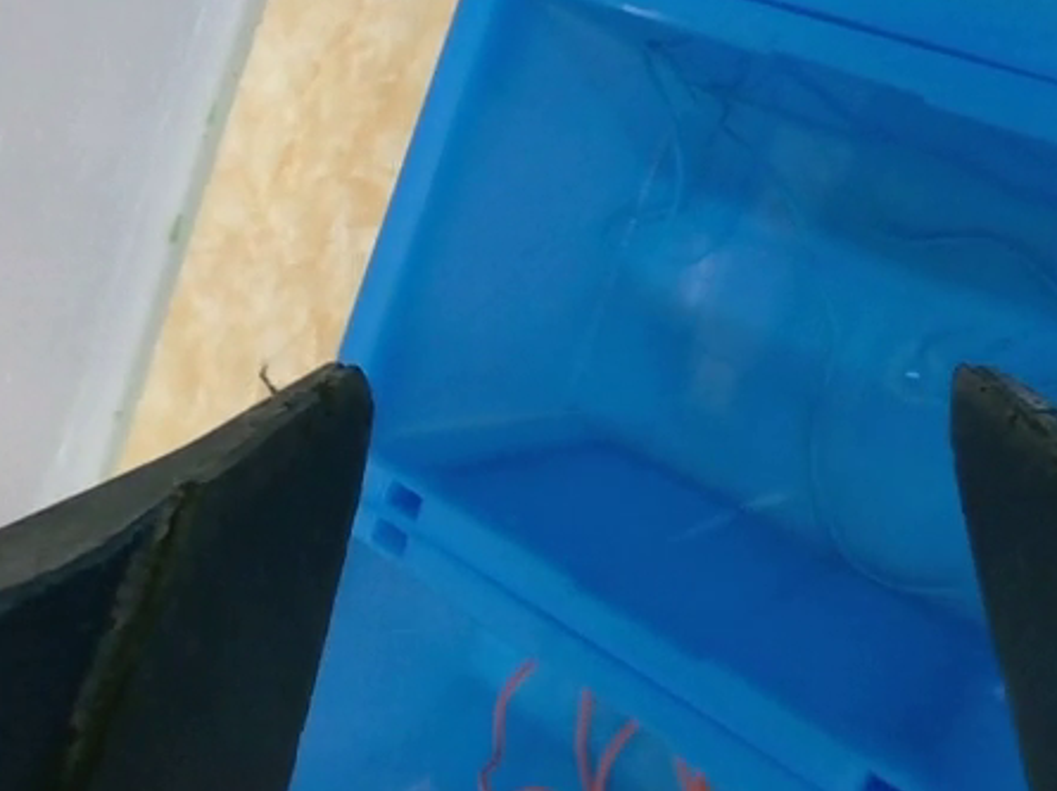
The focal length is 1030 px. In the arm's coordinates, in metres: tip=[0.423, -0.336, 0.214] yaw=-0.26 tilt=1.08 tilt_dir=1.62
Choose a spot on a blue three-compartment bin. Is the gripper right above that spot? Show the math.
Blue three-compartment bin: pixel (998, 74)
Where the gripper would land: (958, 394)
Gap right in the picture ≈ 0.036 m
Gap up in the picture ≈ 0.063 m
Picture right, in the arm's axes = (cos(yaw), sin(yaw)) = (cos(-0.26), sin(-0.26)) = (0.966, -0.257)
Picture up, in the arm's axes = (-sin(yaw), cos(yaw)) = (0.257, 0.966)
Move = gap right × picture right + gap up × picture up = 0.036 × (0.966, -0.257) + 0.063 × (0.257, 0.966) = (0.051, 0.052) m
Target = tip + move = (0.423, -0.336) + (0.051, 0.052) = (0.474, -0.284) m
Distance to move = √(0.051² + 0.052²) = 0.073 m
Lined up (within 0.02 m)? 0.073 ≥ 0.02, so no
